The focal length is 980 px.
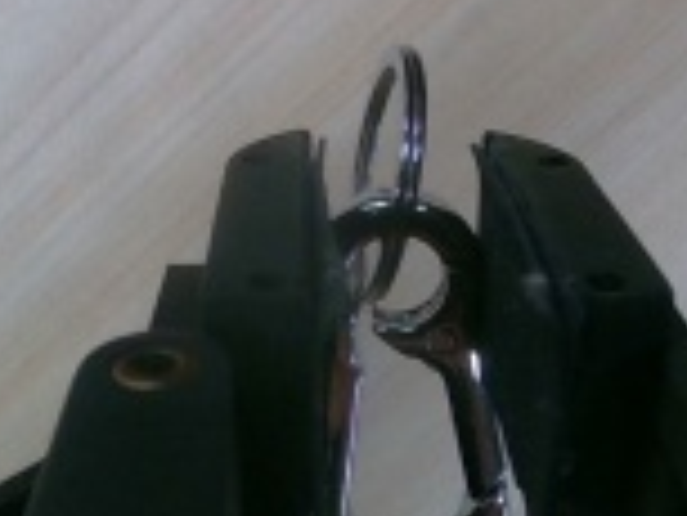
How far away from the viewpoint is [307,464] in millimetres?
80

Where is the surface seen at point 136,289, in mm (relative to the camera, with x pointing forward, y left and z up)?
(176, 37, -5)

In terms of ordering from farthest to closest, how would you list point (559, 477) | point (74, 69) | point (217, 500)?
1. point (74, 69)
2. point (559, 477)
3. point (217, 500)

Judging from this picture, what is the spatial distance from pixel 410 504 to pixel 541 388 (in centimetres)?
11.4

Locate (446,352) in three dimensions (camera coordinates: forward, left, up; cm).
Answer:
(10.9, -1.1, -1.0)

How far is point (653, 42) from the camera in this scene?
0.605 ft

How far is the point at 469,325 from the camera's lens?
10.7cm

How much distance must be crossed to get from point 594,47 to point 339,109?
5.0cm

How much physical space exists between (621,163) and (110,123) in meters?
0.10

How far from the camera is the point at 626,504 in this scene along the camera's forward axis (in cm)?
8.5

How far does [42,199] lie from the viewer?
0.17 metres

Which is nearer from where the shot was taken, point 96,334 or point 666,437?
point 666,437

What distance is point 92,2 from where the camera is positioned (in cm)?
16.4

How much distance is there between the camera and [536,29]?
0.18 m

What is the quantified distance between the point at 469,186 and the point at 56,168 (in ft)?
0.25

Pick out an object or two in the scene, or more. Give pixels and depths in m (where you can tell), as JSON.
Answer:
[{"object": "small key ring", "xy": [388, 109]}, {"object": "silver carabiner", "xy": [410, 424], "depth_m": 0.191}]

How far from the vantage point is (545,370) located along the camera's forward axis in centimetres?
8.4

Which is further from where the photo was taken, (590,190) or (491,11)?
(491,11)
